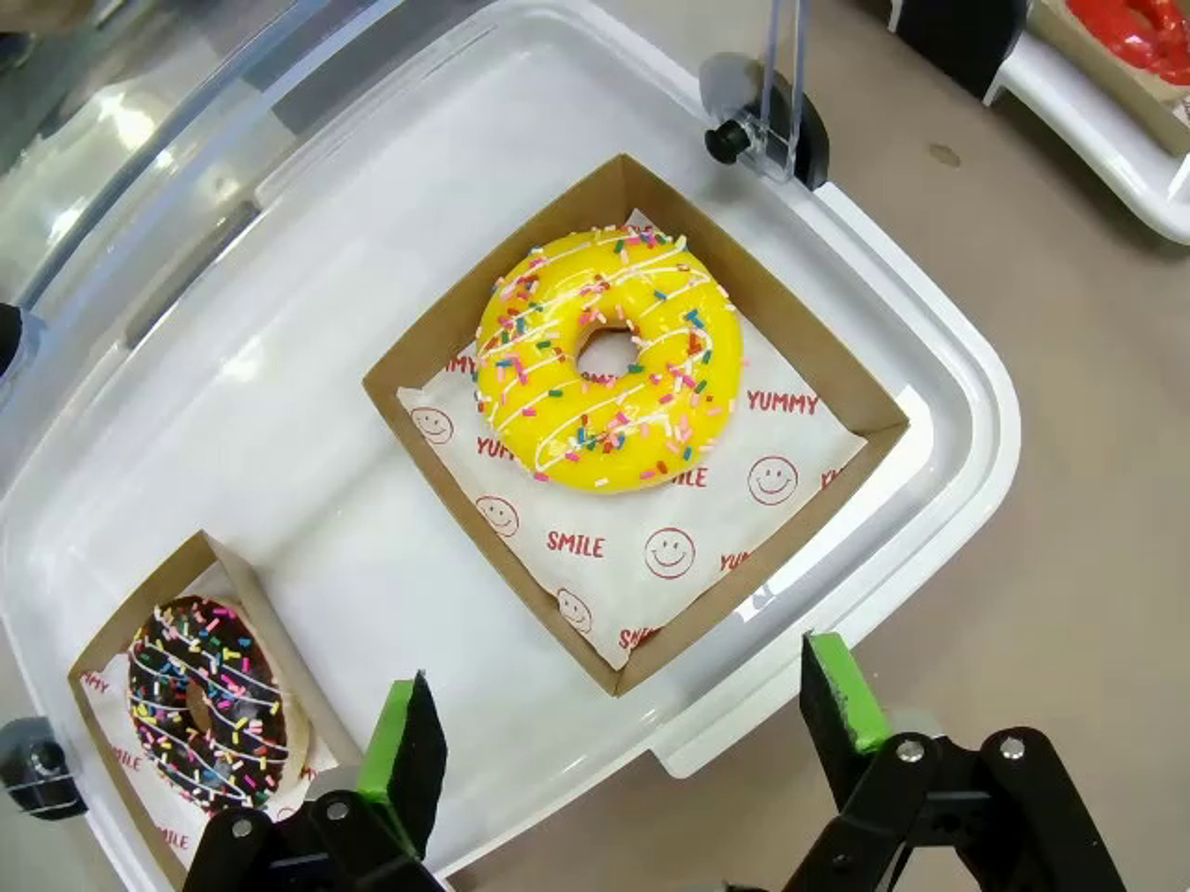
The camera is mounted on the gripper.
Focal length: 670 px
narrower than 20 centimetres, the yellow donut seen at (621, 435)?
Yes
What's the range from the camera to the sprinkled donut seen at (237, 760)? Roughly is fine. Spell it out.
Twenty-one centimetres
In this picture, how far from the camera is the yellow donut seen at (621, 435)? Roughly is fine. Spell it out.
Twenty-one centimetres
